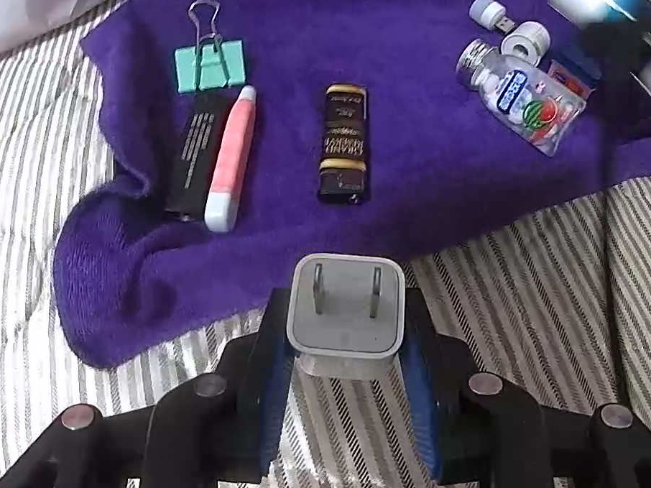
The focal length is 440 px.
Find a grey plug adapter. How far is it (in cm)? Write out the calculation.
Pixel: (345, 308)
Endpoints: (288, 312), (404, 322)
Span in the image = √((404 − 288)² + (322 − 312)²) = 116 px
Real span ≈ 2.7 cm
Distance = focal length × real span / span in the image = 440 × 2.7 / 116 = 10.2 cm
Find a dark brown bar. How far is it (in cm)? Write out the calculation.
Pixel: (345, 143)
Endpoints: (321, 143), (368, 145)
Span in the image = √((368 − 321)² + (145 − 143)²) = 47 px
Real span ≈ 2.4 cm
Distance = focal length × real span / span in the image = 440 × 2.4 / 47 = 22.5 cm
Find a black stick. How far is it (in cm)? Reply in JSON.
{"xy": [191, 150], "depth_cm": 21.3}
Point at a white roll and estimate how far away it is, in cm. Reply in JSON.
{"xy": [527, 40], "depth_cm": 27.7}
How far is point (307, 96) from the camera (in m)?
0.26
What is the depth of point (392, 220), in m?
0.18
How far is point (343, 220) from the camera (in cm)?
17.3
